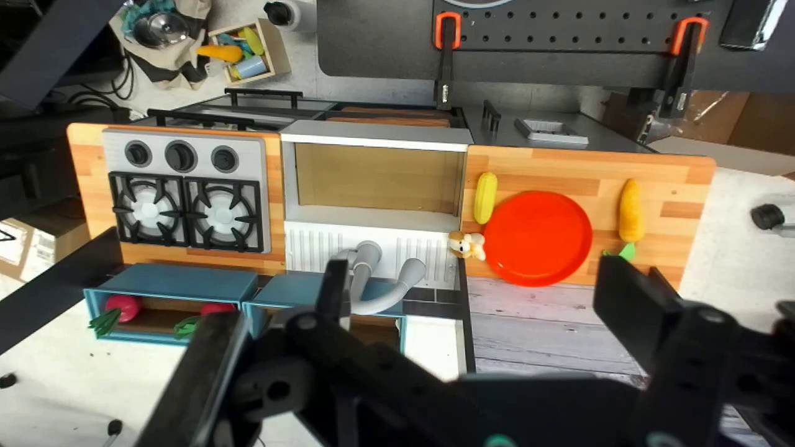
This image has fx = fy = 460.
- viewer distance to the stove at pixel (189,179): 85.4cm
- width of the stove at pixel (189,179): 30.0cm
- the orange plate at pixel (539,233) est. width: 17.5cm
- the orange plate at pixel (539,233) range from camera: 78.9cm
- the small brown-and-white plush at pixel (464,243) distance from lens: 80.1cm
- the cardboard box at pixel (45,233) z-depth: 124.5cm
